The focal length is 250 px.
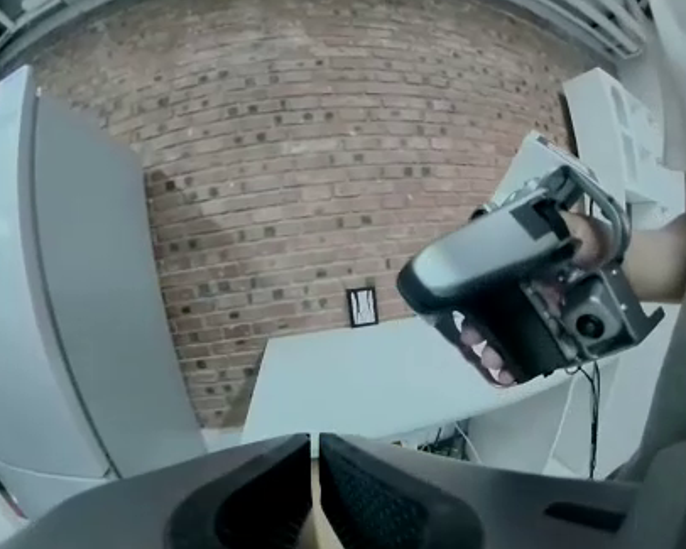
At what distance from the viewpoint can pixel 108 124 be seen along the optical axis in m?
0.734

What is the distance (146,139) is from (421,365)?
1.252 m

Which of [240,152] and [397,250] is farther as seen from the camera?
[397,250]

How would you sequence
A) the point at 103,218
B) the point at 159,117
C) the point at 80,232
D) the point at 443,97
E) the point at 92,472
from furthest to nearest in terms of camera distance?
1. the point at 443,97
2. the point at 159,117
3. the point at 103,218
4. the point at 80,232
5. the point at 92,472

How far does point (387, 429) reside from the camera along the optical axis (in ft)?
1.325

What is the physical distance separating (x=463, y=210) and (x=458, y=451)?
43.98 inches

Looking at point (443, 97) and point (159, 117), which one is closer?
point (159, 117)

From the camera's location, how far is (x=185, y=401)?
0.790m

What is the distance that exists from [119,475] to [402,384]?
71.3 cm

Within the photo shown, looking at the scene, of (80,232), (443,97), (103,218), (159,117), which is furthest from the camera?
(443,97)

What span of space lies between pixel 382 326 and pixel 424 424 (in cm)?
56.5

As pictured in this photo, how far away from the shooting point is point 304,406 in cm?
49.3

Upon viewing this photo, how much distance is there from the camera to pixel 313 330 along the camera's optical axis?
99.1 cm

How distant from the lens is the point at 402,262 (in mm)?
1048

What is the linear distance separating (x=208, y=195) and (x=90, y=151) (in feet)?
1.443

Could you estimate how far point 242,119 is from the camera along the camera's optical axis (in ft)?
2.838

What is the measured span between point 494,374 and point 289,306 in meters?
0.885

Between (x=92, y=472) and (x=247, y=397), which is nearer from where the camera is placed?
(x=92, y=472)

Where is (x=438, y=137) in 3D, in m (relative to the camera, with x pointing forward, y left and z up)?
(1.036, -0.414, 0.589)

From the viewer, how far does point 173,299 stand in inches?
33.86

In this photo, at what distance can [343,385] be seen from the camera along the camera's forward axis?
56.9cm

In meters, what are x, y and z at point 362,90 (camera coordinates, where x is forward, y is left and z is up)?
(0.952, -0.094, 0.751)

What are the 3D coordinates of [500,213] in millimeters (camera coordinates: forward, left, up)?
(110, -72, 29)
